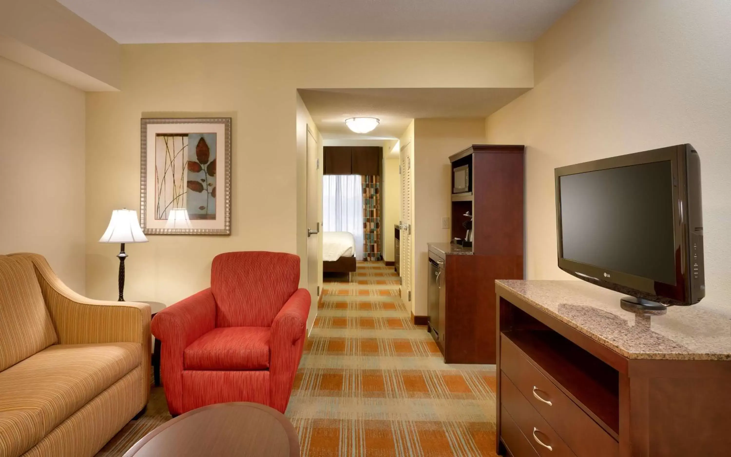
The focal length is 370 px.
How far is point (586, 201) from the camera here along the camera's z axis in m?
1.69

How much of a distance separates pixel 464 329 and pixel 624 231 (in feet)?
6.18

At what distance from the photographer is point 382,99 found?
3.34 m

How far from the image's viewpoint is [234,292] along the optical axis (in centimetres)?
269

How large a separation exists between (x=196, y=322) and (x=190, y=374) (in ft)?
1.10

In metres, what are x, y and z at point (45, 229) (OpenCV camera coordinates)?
(-2.29, 0.01, 2.67)

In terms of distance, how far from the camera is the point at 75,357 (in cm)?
192

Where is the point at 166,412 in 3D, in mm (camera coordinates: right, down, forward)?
(-1239, 1142, 2314)

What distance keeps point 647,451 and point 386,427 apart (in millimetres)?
1475

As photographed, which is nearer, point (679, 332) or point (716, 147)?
point (679, 332)

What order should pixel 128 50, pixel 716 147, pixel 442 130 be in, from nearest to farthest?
1. pixel 716 147
2. pixel 128 50
3. pixel 442 130

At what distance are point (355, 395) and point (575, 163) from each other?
6.81 feet

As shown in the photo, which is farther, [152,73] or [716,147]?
[152,73]

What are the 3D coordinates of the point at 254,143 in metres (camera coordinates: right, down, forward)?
(-0.91, -0.70, 3.06)

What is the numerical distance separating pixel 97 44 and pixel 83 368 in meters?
2.35

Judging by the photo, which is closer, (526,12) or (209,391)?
(209,391)

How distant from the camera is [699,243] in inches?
46.6

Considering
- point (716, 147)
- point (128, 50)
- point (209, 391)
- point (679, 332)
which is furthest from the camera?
point (128, 50)

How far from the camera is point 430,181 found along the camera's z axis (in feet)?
13.2

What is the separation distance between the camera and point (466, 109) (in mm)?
3650

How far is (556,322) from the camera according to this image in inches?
55.3

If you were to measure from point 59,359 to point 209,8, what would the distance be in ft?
7.53

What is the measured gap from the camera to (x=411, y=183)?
430 cm
